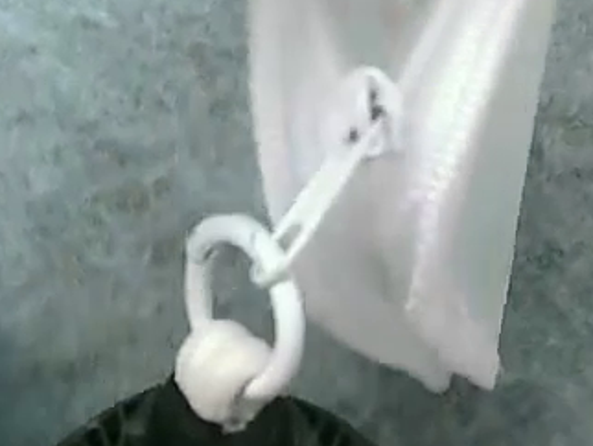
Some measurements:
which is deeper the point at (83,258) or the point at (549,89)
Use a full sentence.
In terms of distance to the camera, between the point at (83,258) and the point at (549,89) the larger belongs to the point at (549,89).
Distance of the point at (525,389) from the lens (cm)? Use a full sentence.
In camera coordinates, the point at (525,389) has a depth of 30.9 centimetres.
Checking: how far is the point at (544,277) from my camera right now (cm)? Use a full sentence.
The z-distance from the camera to the point at (544,277) is 33.1 centimetres.
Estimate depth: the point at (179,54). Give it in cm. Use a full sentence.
The point at (179,54) has a depth from the camera of 34.3 centimetres.
